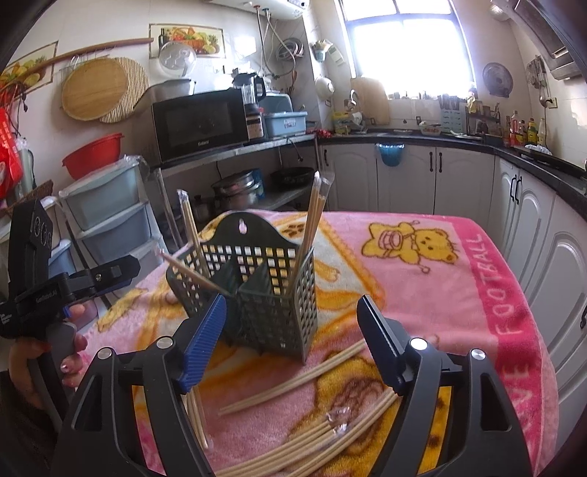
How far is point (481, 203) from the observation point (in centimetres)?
101.8

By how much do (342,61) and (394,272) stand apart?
2080mm

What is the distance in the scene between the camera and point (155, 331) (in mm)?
310

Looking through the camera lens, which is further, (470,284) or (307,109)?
(307,109)

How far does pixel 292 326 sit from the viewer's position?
0.702 feet

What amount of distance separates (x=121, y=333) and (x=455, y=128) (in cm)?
215.2

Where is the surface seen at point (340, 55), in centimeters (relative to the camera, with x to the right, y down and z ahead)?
(44.7, -170.1, 150.3)

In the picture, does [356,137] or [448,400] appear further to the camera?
[356,137]

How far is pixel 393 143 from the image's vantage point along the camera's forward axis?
1228mm

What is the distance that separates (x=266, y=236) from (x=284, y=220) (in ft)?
1.28

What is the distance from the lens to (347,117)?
1663 mm

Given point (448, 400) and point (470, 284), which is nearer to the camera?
point (448, 400)

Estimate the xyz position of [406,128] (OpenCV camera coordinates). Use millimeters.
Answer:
(972, -959, 1554)

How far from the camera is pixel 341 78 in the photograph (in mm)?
1629

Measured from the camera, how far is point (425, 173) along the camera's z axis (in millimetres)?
1190

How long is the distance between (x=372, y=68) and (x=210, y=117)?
66.53 inches

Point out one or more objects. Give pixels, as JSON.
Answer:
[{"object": "caddy", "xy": [256, 290]}]

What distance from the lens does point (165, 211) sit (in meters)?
0.76
